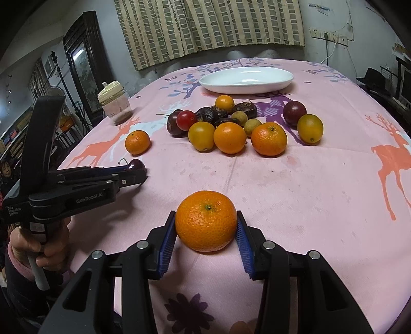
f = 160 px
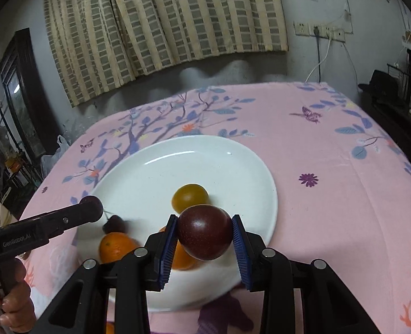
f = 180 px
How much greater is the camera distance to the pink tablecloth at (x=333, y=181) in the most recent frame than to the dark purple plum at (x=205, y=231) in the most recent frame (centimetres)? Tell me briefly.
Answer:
It's 8.5 centimeters farther away.
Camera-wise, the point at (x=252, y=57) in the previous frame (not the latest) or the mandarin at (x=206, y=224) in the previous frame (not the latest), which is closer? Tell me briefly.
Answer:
The mandarin at (x=206, y=224) in the previous frame (not the latest), by the look of it.
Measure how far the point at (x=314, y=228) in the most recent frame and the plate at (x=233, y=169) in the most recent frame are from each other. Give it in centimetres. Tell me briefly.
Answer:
Close to 13.0 centimeters.
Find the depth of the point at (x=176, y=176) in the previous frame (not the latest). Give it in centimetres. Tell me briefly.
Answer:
Approximately 18.7 centimeters.
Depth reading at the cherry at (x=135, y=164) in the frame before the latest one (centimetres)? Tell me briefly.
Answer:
Around 19.6 centimeters.
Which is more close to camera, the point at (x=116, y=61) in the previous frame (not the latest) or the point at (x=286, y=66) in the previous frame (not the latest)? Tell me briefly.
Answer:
The point at (x=286, y=66) in the previous frame (not the latest) is closer to the camera.
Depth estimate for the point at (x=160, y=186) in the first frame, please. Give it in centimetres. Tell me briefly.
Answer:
It's roughly 18.2 centimeters from the lens.
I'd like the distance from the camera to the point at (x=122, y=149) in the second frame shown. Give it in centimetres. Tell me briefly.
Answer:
It's 37.4 centimeters away.
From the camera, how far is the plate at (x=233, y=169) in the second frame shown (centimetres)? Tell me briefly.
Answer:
Approximately 23.6 centimeters.
